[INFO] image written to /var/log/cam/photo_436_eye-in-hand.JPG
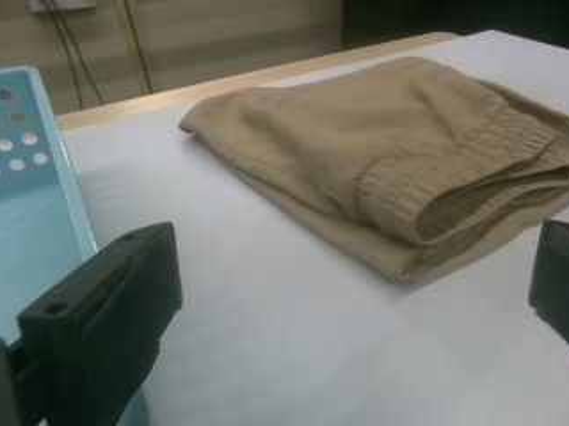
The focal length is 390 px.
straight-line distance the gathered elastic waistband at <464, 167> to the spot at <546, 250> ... 168 mm
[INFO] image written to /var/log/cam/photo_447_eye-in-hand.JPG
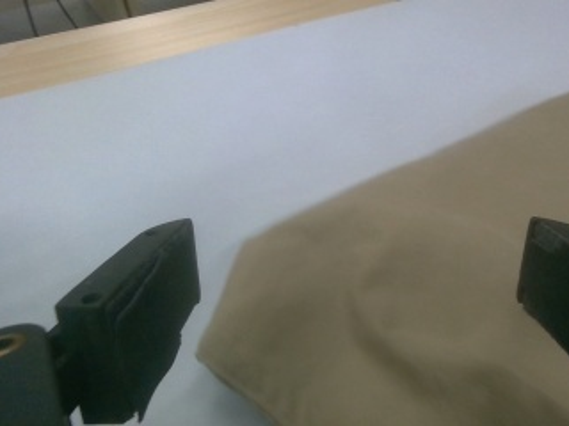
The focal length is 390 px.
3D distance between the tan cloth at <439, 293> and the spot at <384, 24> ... 236 mm
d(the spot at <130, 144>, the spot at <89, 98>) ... 49 mm
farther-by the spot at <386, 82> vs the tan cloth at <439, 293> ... 108 mm
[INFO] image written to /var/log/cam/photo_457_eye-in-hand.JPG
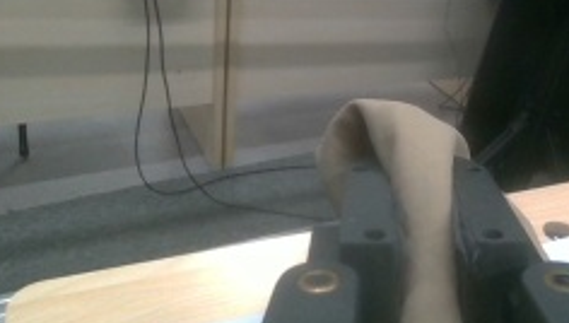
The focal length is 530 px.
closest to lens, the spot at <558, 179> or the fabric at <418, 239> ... the fabric at <418, 239>
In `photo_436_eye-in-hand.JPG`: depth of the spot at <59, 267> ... 235 mm
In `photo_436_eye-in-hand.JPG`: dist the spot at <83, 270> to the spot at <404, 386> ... 147 mm
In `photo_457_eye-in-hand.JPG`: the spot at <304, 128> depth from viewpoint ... 1929 mm
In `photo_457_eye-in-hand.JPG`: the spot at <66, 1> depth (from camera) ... 1248 mm
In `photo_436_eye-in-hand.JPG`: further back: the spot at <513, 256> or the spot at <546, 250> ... the spot at <513, 256>
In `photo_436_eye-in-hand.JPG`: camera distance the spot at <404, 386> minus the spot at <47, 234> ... -90 mm
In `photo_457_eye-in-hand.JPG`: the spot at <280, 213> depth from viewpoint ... 1536 mm
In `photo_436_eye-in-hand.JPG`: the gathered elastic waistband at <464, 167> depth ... 239 mm
